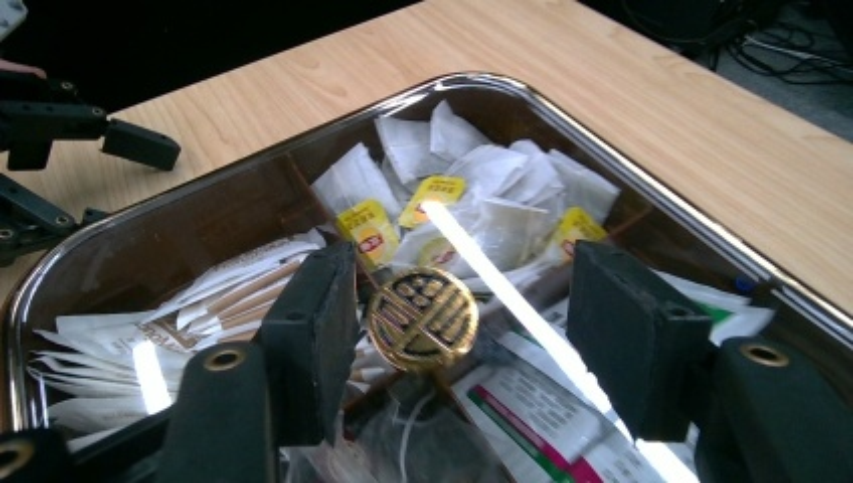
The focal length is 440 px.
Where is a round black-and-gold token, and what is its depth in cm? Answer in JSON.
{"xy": [421, 308], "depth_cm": 13.1}
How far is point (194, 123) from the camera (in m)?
0.326
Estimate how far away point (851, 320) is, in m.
0.148
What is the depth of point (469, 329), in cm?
12.6
